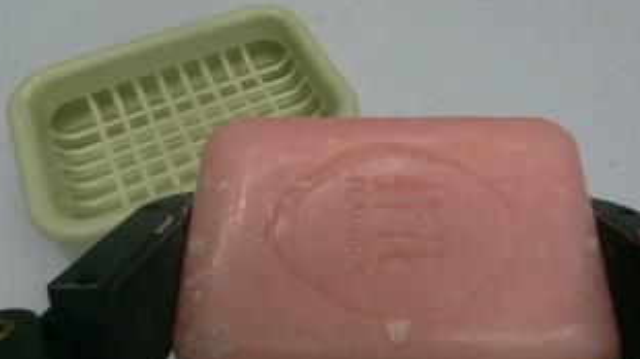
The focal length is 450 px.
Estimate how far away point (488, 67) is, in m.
0.232
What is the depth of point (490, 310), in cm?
7.0
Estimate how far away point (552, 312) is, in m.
0.070
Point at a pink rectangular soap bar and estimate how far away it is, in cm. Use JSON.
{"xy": [395, 269], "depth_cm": 7.2}
